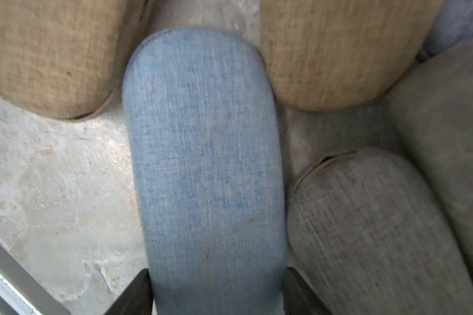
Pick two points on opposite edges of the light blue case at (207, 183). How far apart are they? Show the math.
Actual size ≈ 5.9 cm
Endpoints: (136, 192), (282, 175)
Size in the image = √((282 - 136)² + (192 - 175)²) = 147 px
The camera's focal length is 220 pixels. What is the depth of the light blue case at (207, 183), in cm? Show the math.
Depth = focal length · actual size / size in the image = 220 · 5.9 / 147 = 8.8 cm
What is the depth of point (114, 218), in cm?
11.3
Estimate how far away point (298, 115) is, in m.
0.109
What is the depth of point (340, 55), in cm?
7.5
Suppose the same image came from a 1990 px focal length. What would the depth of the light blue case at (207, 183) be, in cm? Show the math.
Depth = focal length · actual size / size in the image = 1990 · 5.9 / 147 = 79.9 cm
